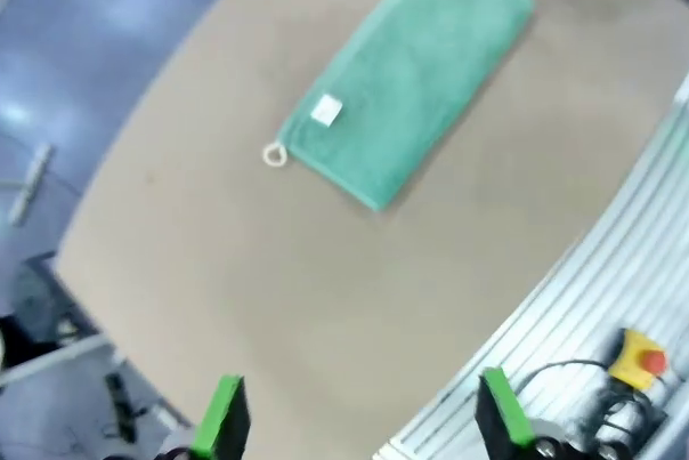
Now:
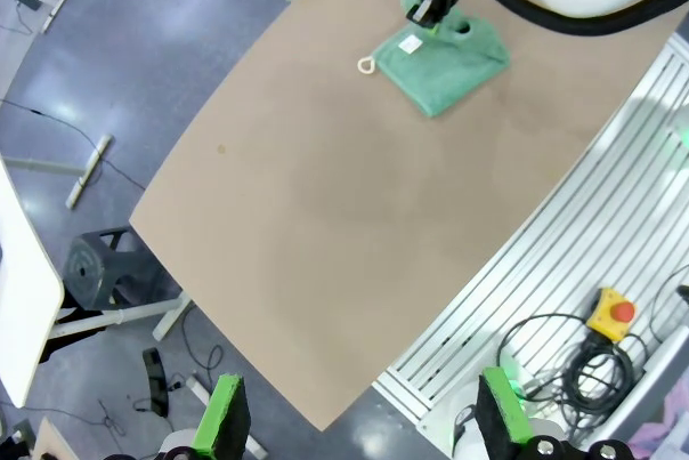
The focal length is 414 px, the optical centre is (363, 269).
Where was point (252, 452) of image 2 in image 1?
out of view
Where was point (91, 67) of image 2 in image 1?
[33, 70]
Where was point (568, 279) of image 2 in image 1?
[587, 320]
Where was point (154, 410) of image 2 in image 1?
[122, 436]
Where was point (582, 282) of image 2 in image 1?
[602, 323]
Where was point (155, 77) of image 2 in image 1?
[98, 76]
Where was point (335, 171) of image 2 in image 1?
[302, 208]
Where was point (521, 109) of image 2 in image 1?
[546, 120]
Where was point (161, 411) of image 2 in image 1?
[128, 437]
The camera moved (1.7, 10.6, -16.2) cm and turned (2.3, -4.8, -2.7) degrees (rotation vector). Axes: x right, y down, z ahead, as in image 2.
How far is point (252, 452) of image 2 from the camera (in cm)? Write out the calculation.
Match in image 1: out of view, so can't triangulate
Depth by eye ≈ 174.2 cm
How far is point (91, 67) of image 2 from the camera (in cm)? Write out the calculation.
Match in image 1: (33, 70)
Lens distortion: too large to triangulate
Depth by eye ≈ 191.3 cm
